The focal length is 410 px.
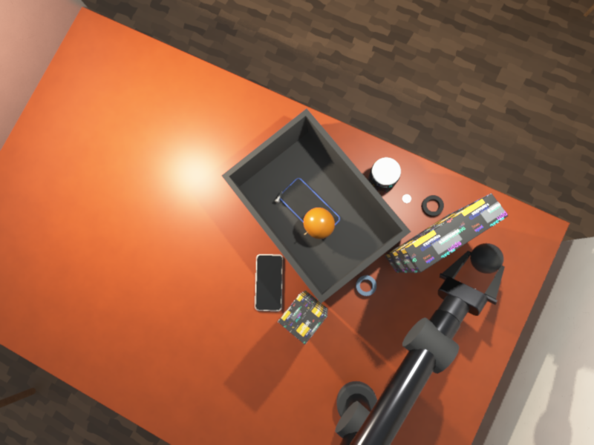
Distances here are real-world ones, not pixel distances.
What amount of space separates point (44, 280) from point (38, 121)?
45.3 cm

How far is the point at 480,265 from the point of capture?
90.2 centimetres

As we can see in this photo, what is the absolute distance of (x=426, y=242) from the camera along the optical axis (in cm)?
75.3

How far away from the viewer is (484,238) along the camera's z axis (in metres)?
1.021

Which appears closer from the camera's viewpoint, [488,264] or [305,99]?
[488,264]

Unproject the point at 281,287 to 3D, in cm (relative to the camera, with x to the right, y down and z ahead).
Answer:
(-4.1, 16.5, 103.9)

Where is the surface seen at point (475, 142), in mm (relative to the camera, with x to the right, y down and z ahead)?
(744, -336, 1702)

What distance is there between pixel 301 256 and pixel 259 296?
14.8 centimetres

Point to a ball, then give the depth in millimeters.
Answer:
[486,258], 893 millimeters

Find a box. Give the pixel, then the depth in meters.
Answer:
(446,236), 0.751 meters

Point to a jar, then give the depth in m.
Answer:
(384,175), 0.956 m

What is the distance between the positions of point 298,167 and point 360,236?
242 millimetres

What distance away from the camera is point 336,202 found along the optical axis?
106.0 centimetres

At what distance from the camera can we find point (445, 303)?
85.3 cm

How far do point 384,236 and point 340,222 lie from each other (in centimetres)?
11.8

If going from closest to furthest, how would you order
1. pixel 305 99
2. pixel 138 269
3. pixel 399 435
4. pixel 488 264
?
pixel 488 264 → pixel 399 435 → pixel 138 269 → pixel 305 99

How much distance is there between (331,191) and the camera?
41.89 inches

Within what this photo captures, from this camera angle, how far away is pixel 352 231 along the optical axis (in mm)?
1047

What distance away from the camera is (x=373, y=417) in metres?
0.732
